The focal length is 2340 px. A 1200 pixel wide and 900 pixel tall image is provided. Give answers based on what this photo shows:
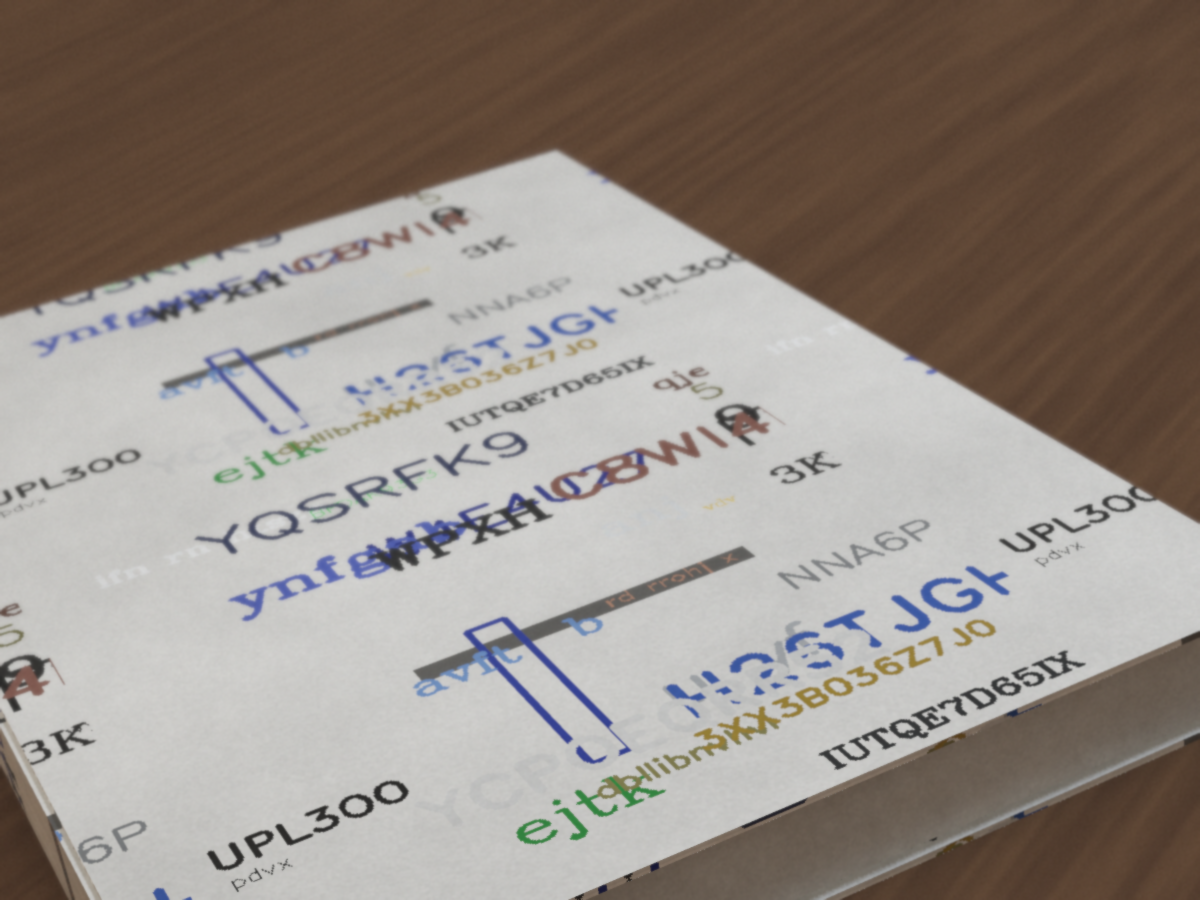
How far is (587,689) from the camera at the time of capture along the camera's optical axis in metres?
0.29

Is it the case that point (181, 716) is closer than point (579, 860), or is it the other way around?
point (579, 860)

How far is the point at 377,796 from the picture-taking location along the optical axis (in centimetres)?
27.8

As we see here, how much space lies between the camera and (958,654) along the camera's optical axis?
0.945 ft

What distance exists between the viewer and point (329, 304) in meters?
0.41

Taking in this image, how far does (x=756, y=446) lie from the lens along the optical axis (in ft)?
1.13

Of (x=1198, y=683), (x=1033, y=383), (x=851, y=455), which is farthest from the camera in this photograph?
(x=1033, y=383)

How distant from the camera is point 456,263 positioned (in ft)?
1.39

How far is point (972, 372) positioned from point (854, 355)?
3.4 cm

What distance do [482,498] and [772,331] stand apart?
0.06 m

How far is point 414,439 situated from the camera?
36.1 cm

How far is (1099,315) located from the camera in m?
0.41

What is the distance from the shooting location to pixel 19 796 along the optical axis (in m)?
0.31

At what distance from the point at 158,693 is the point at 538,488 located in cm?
6.6

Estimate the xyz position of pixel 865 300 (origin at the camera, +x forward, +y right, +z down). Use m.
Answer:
(0.423, 0.048, -0.027)

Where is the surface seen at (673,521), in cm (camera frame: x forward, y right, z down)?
(32.7, 1.0, 1.0)

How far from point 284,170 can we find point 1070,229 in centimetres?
18.4

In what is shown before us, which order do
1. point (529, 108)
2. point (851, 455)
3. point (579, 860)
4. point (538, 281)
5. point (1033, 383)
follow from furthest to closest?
point (529, 108), point (538, 281), point (1033, 383), point (851, 455), point (579, 860)

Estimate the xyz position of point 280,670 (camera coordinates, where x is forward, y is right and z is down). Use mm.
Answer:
(306, -42, 29)

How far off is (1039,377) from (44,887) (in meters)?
0.18

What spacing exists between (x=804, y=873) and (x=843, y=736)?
17 mm
